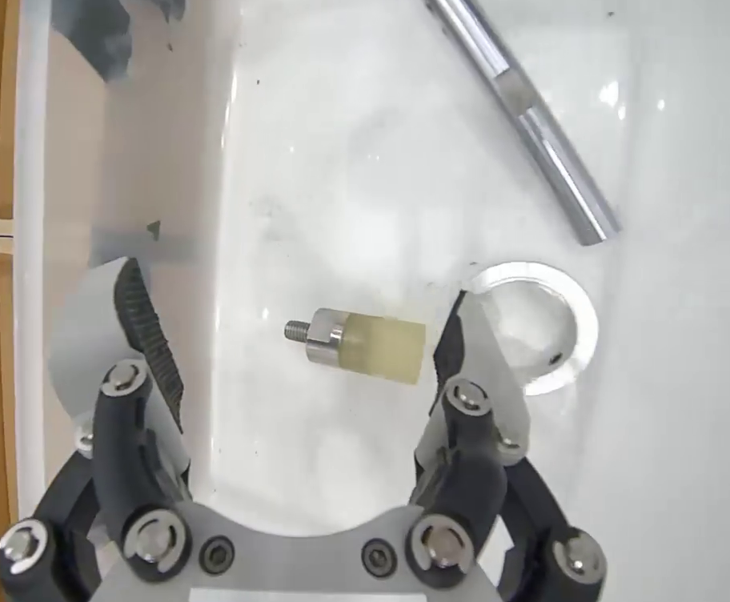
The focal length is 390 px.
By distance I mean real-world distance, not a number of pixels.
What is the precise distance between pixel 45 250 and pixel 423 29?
17.4cm

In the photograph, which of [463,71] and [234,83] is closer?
[463,71]

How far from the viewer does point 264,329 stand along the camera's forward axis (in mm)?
191

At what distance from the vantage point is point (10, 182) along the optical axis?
0.764 ft

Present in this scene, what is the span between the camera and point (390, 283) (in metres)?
0.17

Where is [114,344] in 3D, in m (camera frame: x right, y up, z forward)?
(-0.062, -0.011, 0.086)

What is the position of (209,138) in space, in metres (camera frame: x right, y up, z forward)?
(-0.079, 0.084, 0.185)

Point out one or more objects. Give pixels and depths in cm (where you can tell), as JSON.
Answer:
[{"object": "metal ring", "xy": [579, 307]}, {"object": "clear tray", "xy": [30, 124]}, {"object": "threaded stud", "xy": [360, 346], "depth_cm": 16.5}, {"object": "steel rod", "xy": [483, 57], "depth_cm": 14.7}]

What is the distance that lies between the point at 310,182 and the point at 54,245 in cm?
11.1

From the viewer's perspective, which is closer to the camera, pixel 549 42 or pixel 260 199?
pixel 549 42

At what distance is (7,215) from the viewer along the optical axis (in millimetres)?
236

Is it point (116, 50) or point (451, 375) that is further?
point (116, 50)

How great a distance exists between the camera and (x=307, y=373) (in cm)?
18.7

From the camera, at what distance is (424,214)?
0.549 feet

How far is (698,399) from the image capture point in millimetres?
152

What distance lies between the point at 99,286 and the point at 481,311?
4.43 inches

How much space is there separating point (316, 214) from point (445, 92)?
0.07m

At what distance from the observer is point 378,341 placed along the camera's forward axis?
0.16 m
